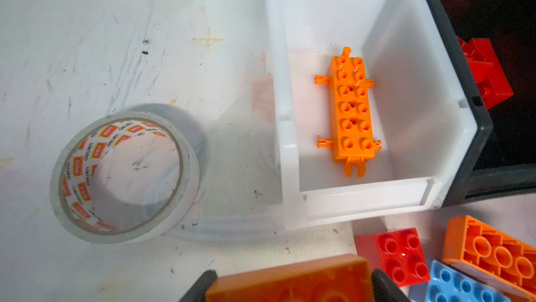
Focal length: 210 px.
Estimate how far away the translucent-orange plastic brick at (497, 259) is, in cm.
14.7
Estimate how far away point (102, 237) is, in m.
0.140
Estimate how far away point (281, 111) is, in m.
0.123
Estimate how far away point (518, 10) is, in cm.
19.8
